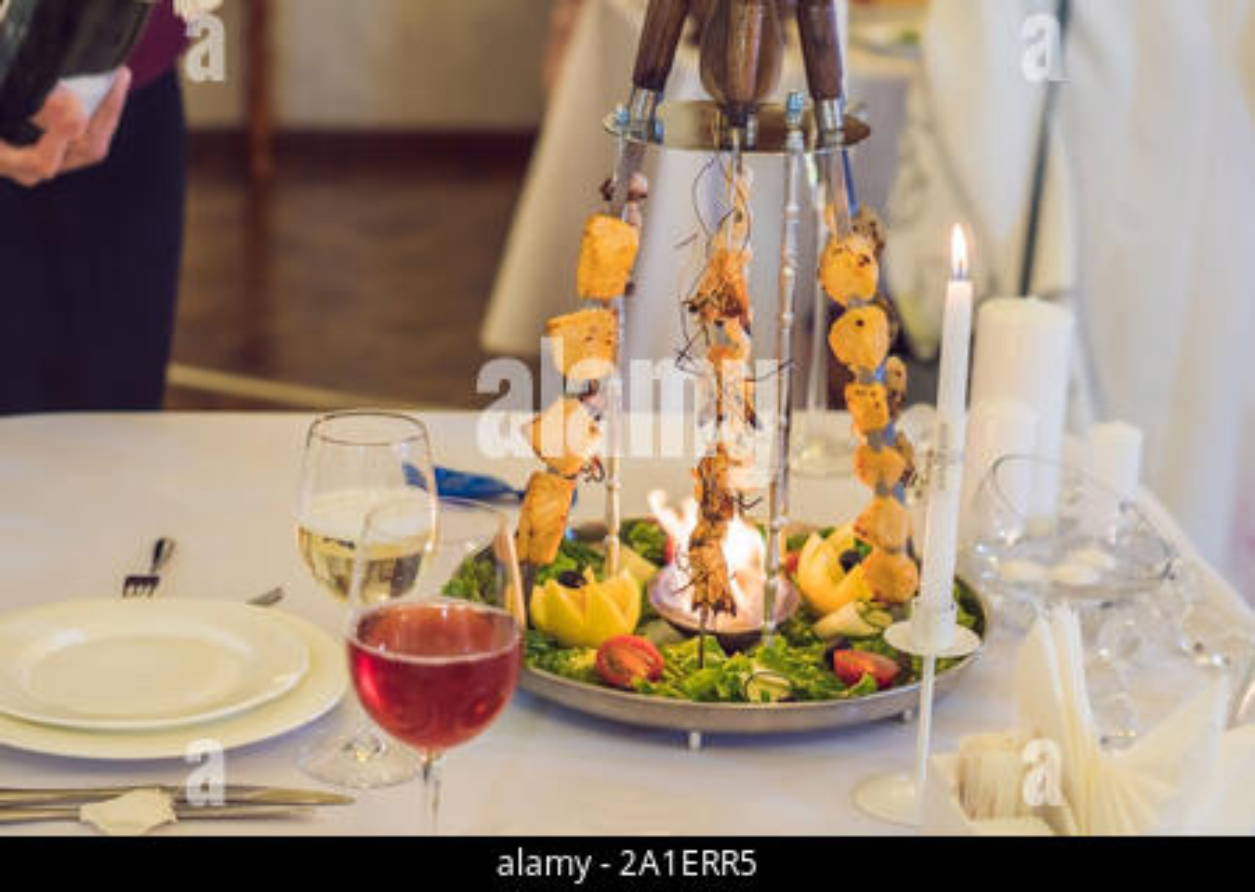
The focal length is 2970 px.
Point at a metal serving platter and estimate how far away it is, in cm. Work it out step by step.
Position in the image: (743, 709)
Endpoints: (531, 692), (971, 664)
Apparent size = √((971 - 531)² + (692 - 664)²) = 441 px
True size ≈ 24.5 cm
Distance from the camera = focal length · true size / apparent size = 2970 · 24.5 / 441 = 165.0 cm
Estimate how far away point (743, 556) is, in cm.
175.6
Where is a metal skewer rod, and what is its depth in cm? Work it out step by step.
Position in the image: (785, 366)
Endpoints: (768, 639), (796, 93)
Apparent size = √((796 - 768)² + (639 - 93)²) = 547 px
True size ≈ 31.9 cm
Distance from the camera = focal length · true size / apparent size = 2970 · 31.9 / 547 = 173.2 cm
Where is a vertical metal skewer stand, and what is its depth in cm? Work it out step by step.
Position in the image: (796, 151)
Endpoints: (701, 742), (757, 112)
Apparent size = √((757 - 701)² + (742 - 112)²) = 632 px
True size ≈ 37.5 cm
Distance from the camera = focal length · true size / apparent size = 2970 · 37.5 / 632 = 176.2 cm
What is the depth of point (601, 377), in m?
1.707
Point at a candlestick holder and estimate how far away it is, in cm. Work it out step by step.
Position in the image: (927, 628)
Endpoints: (899, 823), (960, 349)
Apparent size = √((960 - 899)² + (823 - 349)²) = 478 px
True size ≈ 25.0 cm
Distance from the camera = focal length · true size / apparent size = 2970 · 25.0 / 478 = 155.3 cm
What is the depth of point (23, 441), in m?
2.127
